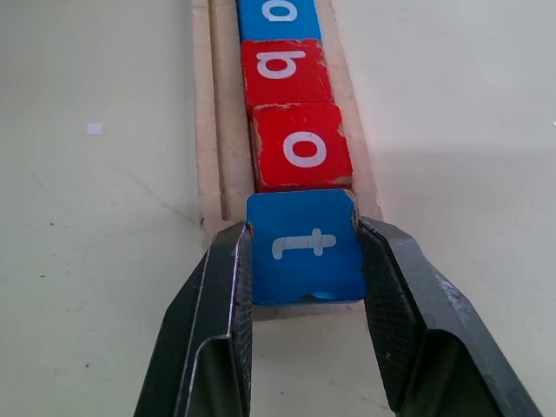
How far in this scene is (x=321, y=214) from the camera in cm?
9.7

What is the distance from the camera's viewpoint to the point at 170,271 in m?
0.109

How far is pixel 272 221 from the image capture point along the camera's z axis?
97 mm

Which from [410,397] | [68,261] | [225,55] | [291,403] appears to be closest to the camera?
[410,397]

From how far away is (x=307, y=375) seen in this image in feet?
0.304

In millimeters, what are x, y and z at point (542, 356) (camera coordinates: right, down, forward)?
(85, 47, 107)

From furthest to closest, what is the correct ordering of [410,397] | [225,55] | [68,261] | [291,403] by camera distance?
[225,55]
[68,261]
[291,403]
[410,397]

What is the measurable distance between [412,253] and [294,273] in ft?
0.102

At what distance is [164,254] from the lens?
0.364 ft

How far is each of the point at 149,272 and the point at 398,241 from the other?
0.247 feet

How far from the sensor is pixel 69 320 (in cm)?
10.2

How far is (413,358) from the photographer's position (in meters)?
0.061

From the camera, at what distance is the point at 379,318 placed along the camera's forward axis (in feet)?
0.258

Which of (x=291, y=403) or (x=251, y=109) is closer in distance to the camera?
(x=291, y=403)

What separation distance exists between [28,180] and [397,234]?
12.0 cm

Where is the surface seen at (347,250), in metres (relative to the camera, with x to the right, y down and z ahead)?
(0.020, 0.012, 0.093)

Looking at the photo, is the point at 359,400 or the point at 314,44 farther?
the point at 314,44

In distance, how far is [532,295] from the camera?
0.375 ft

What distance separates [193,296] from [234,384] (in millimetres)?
18

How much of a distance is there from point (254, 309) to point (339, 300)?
0.028 meters

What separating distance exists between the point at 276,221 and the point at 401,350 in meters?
0.046

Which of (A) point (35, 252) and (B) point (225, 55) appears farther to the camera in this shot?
(B) point (225, 55)

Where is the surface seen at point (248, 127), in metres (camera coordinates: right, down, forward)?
(-0.009, -0.029, 0.123)
